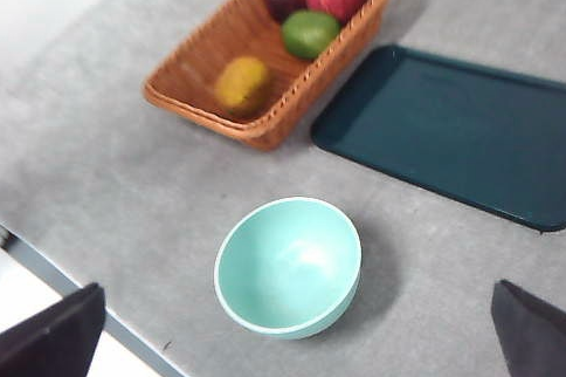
For the fingers to line up with the dark green tray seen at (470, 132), the hand should shift 17 centimetres to the right.
The gap between the jaw tips and the mint-green bowl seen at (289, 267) is about 34 centimetres.
The approach depth from the fingertips to the dark green tray is about 39 centimetres.
